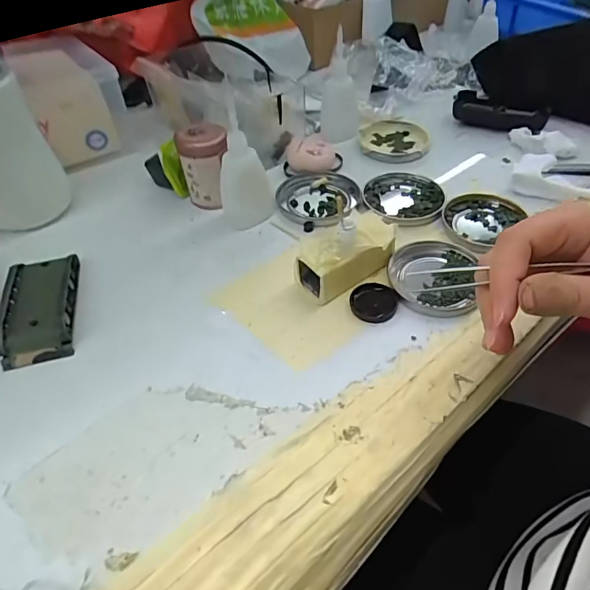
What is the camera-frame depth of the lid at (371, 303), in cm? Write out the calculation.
Edge pixels: (349, 303), (398, 303)
Real size parallel to the image plane ≈ 3.7 cm
Size in pixels = 398 - 349 = 49 px
Focal length ≈ 450 px
Distance from the camera = focal length · real size / size in pixels = 450 · 3.7 / 49 = 34.0 cm
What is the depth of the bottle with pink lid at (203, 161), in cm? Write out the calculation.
Edge pixels: (201, 122), (201, 209)
Real size parallel to the image plane ≈ 7.8 cm
Size in pixels = 209 - 122 = 87 px
Distance from the camera = focal length · real size / size in pixels = 450 · 7.8 / 87 = 40.3 cm
